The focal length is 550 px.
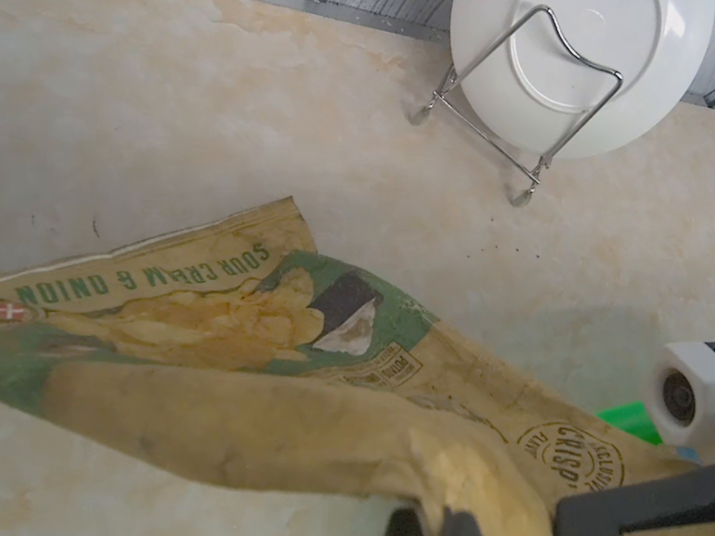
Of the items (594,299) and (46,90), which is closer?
(46,90)

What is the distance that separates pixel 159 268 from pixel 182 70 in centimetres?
13.5

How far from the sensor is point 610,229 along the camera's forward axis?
0.52 meters

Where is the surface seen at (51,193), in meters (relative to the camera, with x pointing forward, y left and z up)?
(0.304, 0.159, 0.038)

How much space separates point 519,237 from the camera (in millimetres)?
454

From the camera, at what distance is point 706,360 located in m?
0.20

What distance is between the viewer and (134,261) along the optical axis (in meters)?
0.30

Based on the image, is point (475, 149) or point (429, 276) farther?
point (475, 149)

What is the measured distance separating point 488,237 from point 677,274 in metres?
0.26

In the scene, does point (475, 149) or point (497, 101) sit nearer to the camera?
point (497, 101)

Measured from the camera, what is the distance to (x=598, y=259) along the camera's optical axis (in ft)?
1.62

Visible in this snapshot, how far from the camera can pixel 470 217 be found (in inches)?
17.19

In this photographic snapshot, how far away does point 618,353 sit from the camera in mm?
463

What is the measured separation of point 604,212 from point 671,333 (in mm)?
124

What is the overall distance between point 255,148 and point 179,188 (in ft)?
0.19

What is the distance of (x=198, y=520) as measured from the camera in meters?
0.29

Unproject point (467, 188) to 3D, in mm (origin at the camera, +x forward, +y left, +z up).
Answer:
(444, -93, 61)

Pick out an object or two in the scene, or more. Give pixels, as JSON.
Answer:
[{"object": "tan bag", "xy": [206, 374]}]
